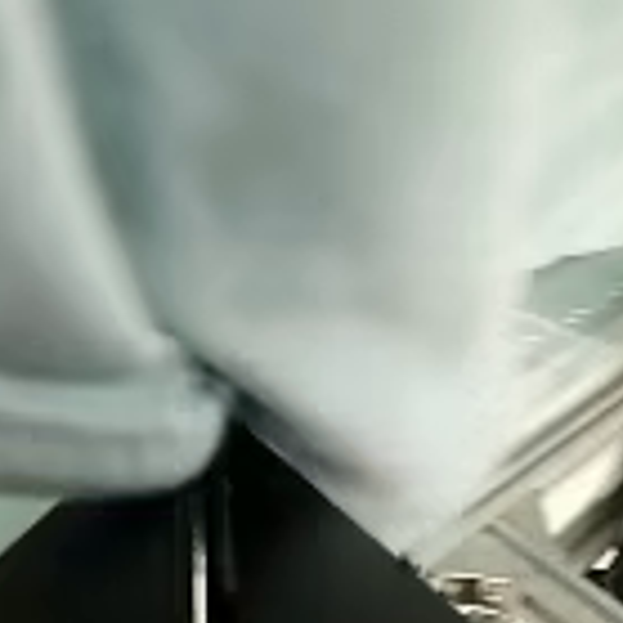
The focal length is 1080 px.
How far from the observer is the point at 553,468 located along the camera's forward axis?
0.473 meters

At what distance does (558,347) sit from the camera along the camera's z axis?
42.0 centimetres

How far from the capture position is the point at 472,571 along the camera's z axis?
0.419 metres

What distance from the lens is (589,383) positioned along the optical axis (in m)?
0.478

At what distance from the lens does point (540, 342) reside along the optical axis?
402 mm

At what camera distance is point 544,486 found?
0.464 metres

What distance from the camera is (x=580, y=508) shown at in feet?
1.874

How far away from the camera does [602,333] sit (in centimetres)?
45.4

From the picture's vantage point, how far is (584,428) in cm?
50.1
